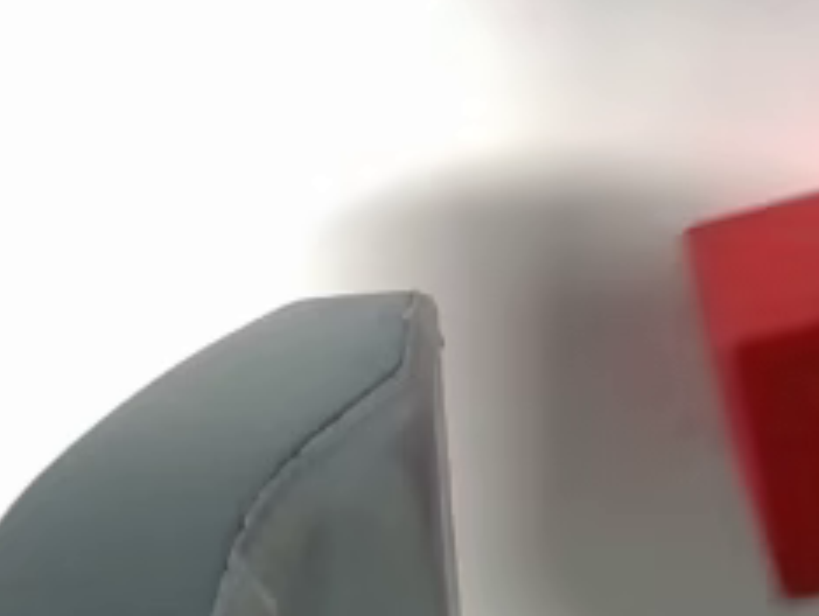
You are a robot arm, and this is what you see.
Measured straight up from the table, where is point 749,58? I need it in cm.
0.0
